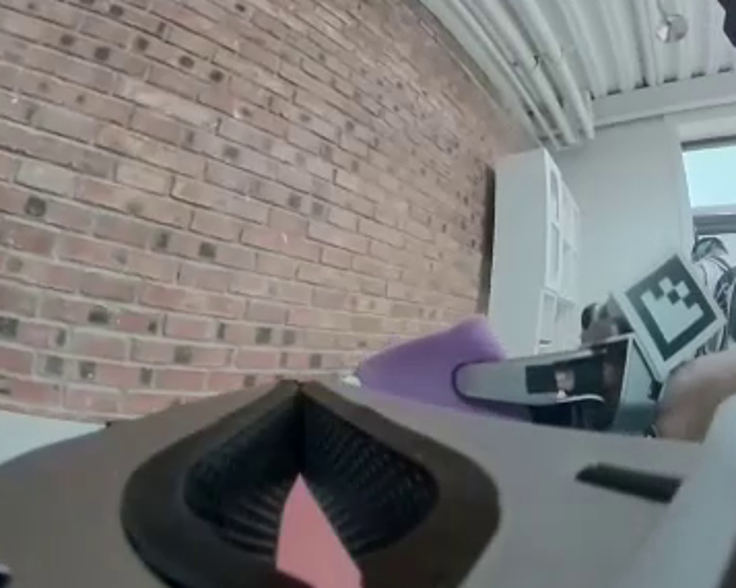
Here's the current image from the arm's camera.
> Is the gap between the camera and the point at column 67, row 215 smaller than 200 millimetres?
No
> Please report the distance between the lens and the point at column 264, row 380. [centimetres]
The camera is 76.4 centimetres from the point at column 264, row 380.
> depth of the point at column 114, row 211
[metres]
I'd estimate 0.459 metres.
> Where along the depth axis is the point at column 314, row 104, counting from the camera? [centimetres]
77.1 centimetres.
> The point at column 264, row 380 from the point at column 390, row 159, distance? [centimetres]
It comes to 81.4 centimetres.
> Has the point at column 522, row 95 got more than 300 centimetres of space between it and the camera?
No
